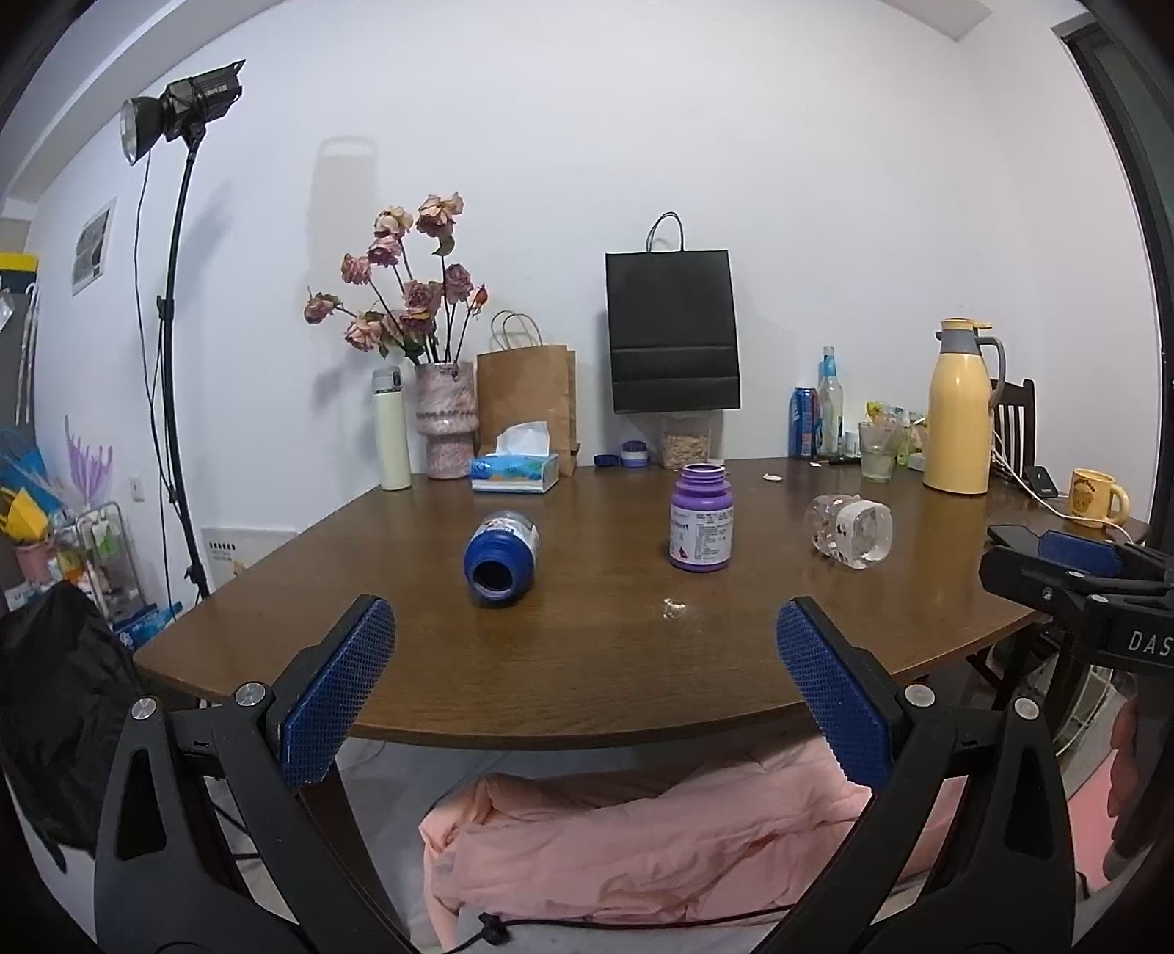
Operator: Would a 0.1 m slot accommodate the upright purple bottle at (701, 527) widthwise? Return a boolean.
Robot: True
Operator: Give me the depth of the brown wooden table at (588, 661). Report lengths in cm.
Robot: 29.1 cm.
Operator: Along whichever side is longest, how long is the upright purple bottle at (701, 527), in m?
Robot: 0.106 m.
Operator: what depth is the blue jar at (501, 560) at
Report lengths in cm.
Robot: 35.5 cm.
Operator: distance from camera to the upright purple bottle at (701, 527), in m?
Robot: 0.410 m.
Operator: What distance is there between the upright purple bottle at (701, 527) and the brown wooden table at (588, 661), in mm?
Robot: 177 mm.
